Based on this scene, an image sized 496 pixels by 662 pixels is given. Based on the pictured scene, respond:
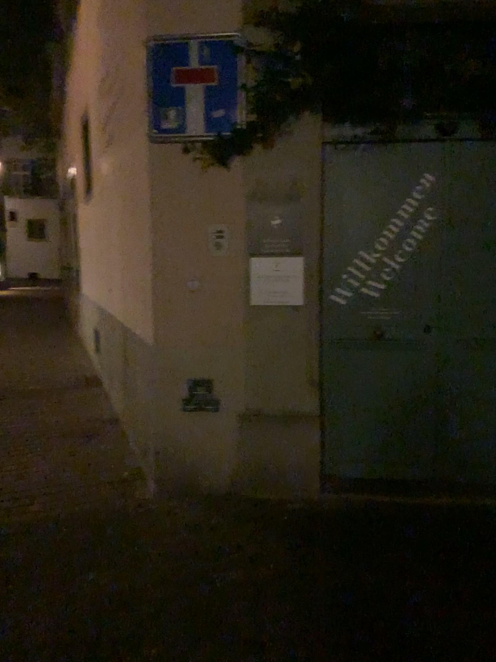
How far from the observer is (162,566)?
2.55 meters

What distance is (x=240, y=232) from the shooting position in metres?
3.12

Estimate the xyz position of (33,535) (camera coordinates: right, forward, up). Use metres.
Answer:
(-1.13, 2.92, -1.12)

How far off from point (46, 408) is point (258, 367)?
8.53 ft

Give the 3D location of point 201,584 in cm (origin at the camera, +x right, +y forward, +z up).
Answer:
(-20, 240, -114)

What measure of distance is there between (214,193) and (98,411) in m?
2.59

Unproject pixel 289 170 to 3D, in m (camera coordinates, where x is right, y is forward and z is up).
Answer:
(0.24, 3.05, 0.85)

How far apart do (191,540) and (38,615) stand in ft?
2.56

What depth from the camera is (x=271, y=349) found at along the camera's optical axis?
3186 mm

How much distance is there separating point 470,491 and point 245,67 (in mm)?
2717

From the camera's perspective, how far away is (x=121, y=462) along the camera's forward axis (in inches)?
150

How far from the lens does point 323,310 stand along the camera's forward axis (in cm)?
315

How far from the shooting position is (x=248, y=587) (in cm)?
237

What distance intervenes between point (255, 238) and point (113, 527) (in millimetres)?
1764

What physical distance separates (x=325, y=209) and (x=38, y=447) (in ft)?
9.13

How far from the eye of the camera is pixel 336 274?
3.11 metres

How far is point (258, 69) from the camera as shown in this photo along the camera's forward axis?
287cm

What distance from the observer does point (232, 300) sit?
10.5 feet
